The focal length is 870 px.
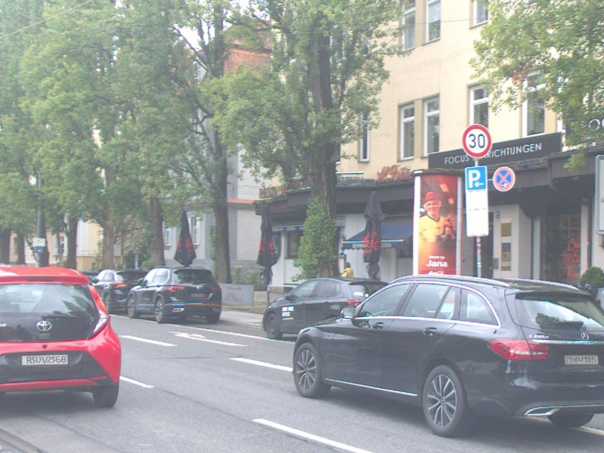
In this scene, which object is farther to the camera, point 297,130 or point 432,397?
point 297,130

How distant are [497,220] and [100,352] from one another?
2357cm

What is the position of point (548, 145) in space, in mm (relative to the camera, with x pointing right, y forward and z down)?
(7744, 26920, -2439)

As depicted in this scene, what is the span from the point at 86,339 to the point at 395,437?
319 cm

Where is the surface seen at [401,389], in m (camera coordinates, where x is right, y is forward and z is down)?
(1.02, 8.86, 1.59)

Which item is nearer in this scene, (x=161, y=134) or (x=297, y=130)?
(x=297, y=130)

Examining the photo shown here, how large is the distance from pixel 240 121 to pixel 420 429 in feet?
62.1

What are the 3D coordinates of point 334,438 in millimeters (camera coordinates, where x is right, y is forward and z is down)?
(291, 7814, 1818)

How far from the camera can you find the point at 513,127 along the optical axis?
30.1m

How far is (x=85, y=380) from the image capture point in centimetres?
878

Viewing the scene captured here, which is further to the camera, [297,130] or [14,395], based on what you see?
[297,130]

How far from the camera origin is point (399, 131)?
3664 cm

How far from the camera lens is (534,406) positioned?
6.92 meters

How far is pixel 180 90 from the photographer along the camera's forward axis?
1417 inches

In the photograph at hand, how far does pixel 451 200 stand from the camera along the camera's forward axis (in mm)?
23940

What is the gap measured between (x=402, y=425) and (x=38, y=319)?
12.1 feet

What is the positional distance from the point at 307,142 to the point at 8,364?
2030 centimetres

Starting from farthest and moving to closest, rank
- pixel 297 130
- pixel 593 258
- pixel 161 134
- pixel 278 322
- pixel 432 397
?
pixel 161 134 > pixel 297 130 > pixel 593 258 > pixel 278 322 > pixel 432 397

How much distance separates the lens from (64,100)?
140ft

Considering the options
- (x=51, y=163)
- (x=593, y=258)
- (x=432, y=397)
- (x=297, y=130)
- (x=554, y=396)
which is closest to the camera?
(x=554, y=396)

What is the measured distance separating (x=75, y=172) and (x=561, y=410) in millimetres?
38472

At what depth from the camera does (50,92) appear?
48884mm

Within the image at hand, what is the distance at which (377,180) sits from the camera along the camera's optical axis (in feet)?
118
